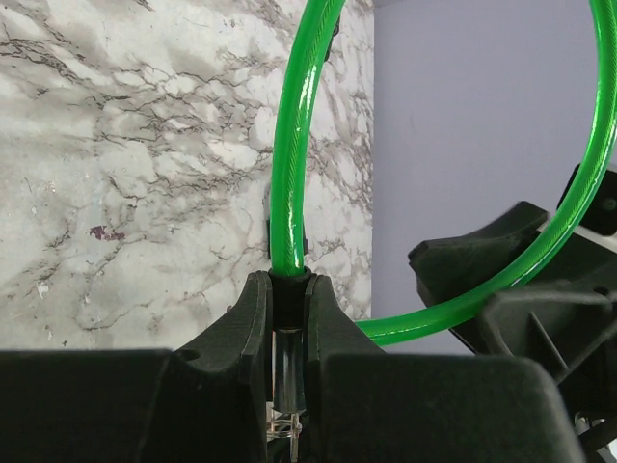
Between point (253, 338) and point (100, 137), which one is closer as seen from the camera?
point (253, 338)

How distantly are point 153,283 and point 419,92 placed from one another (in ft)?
2.202

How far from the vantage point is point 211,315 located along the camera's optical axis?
0.339 meters

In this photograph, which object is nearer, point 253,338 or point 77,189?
point 253,338

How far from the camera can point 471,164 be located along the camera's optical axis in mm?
713

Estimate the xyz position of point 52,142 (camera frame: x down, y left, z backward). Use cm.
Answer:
(-5.4, 15.0, -21.6)

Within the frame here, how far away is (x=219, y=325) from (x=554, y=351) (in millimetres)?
175

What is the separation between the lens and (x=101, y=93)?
24.3 cm

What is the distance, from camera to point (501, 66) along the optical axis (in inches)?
27.36

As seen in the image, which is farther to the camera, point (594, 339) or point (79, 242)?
point (79, 242)

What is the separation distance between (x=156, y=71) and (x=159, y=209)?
0.340ft

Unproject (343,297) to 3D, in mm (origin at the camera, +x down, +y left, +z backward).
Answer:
(102, -53, -631)

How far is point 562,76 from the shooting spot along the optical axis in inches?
25.63

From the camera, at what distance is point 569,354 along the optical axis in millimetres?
193

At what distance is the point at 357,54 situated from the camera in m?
0.688

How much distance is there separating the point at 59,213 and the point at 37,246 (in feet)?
0.074

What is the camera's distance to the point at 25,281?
0.670ft

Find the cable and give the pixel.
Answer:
(289, 164)
